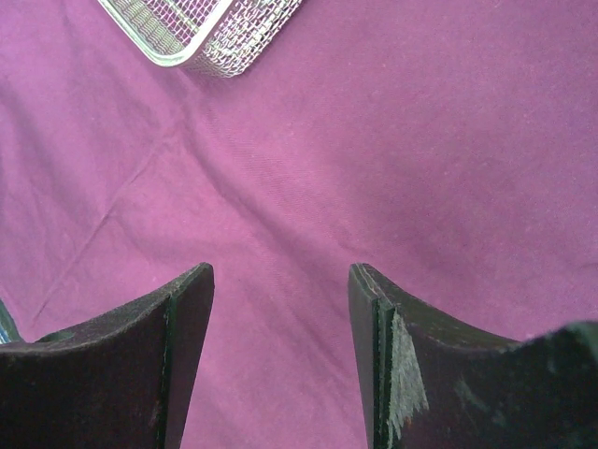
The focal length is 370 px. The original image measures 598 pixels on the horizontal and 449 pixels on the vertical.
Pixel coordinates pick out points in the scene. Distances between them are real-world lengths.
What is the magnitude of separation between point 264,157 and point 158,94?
0.113 meters

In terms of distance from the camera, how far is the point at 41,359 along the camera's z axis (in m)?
0.046

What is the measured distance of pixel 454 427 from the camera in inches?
2.39

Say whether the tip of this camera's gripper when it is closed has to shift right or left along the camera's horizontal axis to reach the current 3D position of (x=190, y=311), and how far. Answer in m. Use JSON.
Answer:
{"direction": "left", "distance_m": 0.026}

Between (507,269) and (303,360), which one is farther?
(303,360)

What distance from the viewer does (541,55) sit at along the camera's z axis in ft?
0.674

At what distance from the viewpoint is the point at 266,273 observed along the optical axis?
0.907 feet

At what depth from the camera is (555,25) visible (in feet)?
0.664

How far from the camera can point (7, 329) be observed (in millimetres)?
402

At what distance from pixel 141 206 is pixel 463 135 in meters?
0.257

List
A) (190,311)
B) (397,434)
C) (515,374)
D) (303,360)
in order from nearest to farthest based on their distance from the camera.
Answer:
(515,374), (397,434), (190,311), (303,360)

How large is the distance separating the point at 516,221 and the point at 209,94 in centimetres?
23.1

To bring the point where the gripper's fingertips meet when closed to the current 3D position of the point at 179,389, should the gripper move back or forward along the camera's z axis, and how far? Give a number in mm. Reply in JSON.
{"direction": "back", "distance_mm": 46}

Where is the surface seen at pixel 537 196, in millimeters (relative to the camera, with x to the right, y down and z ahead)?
(137, -18, 210)

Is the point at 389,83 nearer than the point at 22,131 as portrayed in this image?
Yes

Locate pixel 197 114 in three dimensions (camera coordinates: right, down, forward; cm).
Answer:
(-8.0, -8.9, 28.8)

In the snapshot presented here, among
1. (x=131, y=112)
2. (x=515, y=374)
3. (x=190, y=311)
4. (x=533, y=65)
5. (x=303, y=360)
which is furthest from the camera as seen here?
(x=131, y=112)

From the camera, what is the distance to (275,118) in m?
0.267

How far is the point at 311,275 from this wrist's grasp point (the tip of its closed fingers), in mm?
117

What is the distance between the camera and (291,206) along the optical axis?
265mm

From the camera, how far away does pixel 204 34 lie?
8.20 inches

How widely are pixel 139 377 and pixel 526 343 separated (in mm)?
71

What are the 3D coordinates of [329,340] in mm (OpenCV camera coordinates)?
(21, 80, 261)

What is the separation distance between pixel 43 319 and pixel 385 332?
40.8 cm

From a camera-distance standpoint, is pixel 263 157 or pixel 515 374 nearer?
pixel 515 374

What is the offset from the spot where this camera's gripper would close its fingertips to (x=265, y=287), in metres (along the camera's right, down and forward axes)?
(-0.017, 0.028, 0.128)

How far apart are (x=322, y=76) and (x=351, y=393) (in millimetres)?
222
